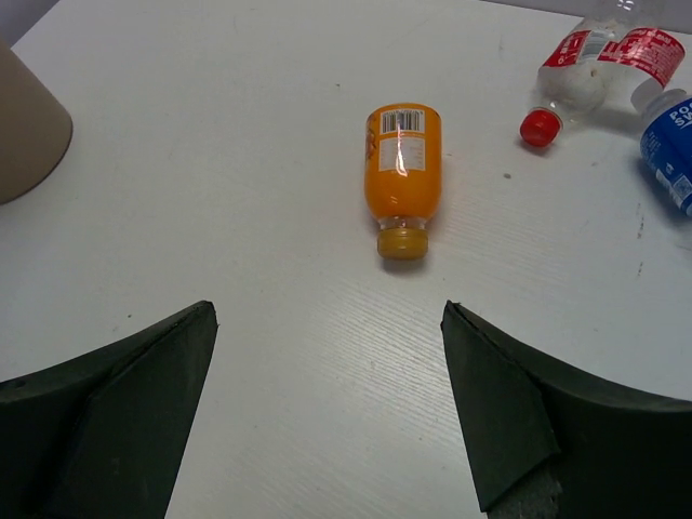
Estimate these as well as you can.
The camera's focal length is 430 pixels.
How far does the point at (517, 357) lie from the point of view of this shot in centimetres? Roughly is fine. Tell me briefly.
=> About 9 cm from the camera.
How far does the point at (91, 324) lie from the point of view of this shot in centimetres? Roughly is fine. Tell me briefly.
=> About 38 cm from the camera.
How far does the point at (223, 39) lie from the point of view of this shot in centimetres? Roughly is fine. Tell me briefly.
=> About 53 cm from the camera.
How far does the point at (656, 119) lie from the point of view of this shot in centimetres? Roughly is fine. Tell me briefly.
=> About 32 cm from the camera.
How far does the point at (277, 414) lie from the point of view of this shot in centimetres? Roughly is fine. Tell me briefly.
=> About 32 cm from the camera.
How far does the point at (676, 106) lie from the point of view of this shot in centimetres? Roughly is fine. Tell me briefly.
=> About 31 cm from the camera.
